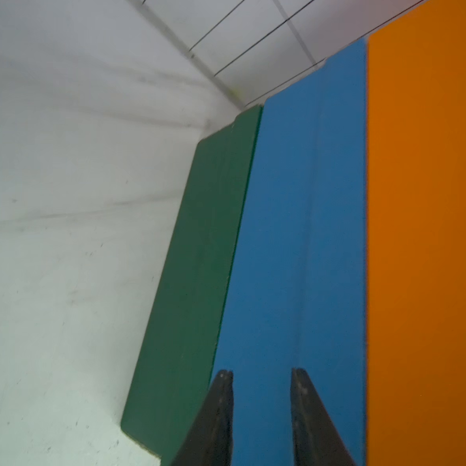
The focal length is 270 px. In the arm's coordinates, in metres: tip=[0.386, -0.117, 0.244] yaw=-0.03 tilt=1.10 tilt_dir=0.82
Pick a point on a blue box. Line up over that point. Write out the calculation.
Blue box: pixel (297, 237)
Going straight down, the gripper lands at: (44, 339)
Error right in the picture: about 0.098 m
Error up in the picture: about 0.072 m
Picture right, in the arm's axes = (cos(yaw), sin(yaw)) = (cos(-0.03), sin(-0.03)) = (1.000, -0.030)
Picture up, in the arm's axes = (-sin(yaw), cos(yaw)) = (0.030, 1.000)
Move = error right * picture right + error up * picture up = 0.098 * (1.000, -0.030) + 0.072 * (0.030, 1.000) = (0.100, 0.069) m
Goal = tip + move = (0.386, -0.117) + (0.100, 0.069) = (0.486, -0.048) m
Distance to move = sqrt(0.100^2 + 0.069^2) = 0.121 m
Lined up before the move (within 0.02 m)? 0.121 >= 0.02, so no
